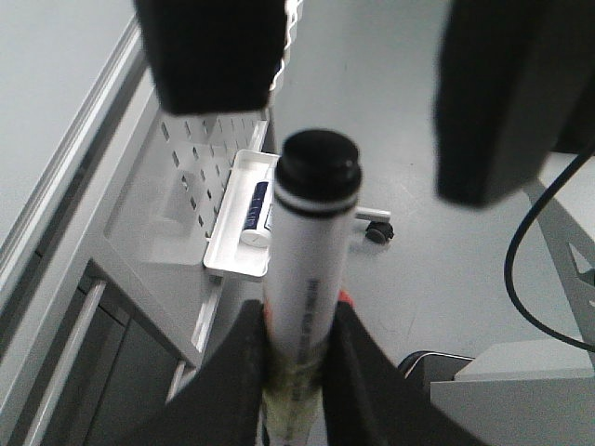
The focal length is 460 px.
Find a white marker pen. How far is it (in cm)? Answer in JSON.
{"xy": [317, 172], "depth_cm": 7.1}
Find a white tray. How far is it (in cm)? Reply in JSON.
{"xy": [230, 257], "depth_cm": 62.5}
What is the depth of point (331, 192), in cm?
7.2
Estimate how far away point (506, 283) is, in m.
0.377
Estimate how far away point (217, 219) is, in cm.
65.0
